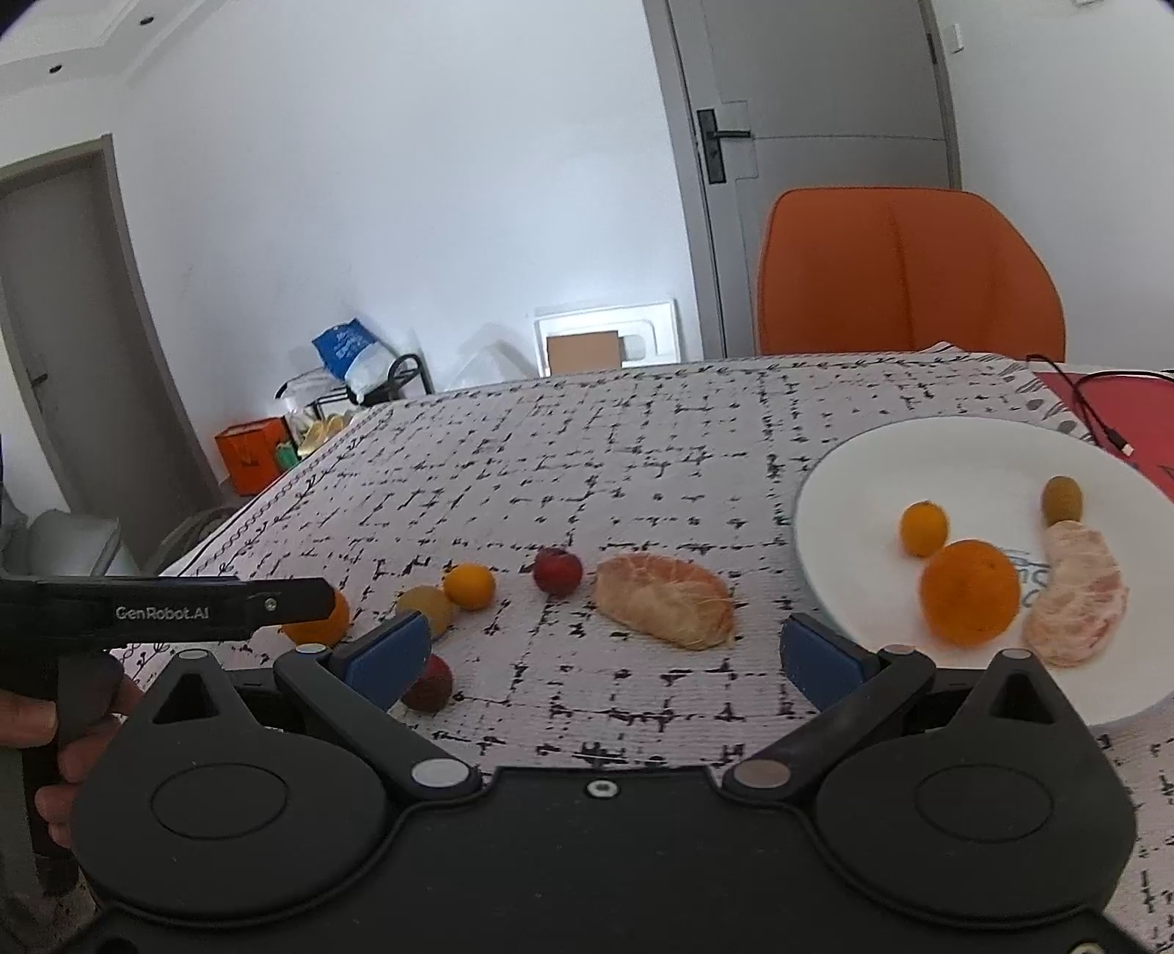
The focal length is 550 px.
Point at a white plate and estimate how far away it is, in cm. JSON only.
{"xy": [988, 472], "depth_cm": 24.5}
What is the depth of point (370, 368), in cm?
181.7
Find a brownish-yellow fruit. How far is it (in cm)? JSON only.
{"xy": [1062, 501], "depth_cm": 20.4}
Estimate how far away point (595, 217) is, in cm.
158.6
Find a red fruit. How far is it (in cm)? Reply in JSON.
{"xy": [556, 568], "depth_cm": 25.7}
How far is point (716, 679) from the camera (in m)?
0.203
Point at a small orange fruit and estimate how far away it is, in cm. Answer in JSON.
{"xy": [968, 591], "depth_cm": 16.7}
